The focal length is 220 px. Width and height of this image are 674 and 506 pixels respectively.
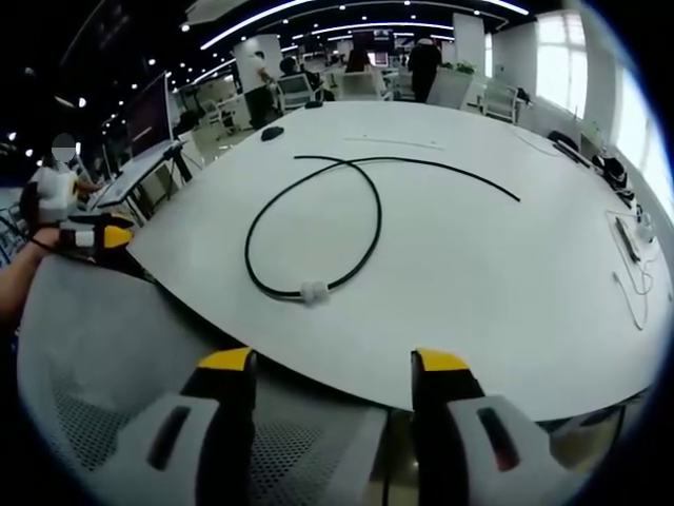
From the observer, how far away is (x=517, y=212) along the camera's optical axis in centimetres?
30.4

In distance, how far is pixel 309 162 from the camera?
495mm

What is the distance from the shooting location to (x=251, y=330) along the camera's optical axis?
0.24m

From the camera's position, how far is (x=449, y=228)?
303mm

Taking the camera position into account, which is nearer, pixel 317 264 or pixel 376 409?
pixel 376 409

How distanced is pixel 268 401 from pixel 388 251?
229mm

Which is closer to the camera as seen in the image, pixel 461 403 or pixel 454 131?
pixel 461 403

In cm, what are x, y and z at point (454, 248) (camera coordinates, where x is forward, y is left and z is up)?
(27.7, -16.4, 1.0)

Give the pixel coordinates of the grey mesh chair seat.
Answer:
(94, 401)

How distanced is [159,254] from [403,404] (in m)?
0.51

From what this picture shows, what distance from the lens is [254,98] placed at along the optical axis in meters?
2.75

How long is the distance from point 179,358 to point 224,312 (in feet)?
0.31

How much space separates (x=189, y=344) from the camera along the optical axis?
22.7 centimetres

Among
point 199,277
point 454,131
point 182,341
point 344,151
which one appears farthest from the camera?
point 454,131

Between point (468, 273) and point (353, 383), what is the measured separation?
0.629 feet

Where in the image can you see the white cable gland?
(313, 292)

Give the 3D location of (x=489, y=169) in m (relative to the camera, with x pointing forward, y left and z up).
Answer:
(0.405, -0.361, 0.204)

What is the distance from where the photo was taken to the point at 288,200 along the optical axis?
40.2cm

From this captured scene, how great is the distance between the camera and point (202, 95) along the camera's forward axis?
3.57 metres
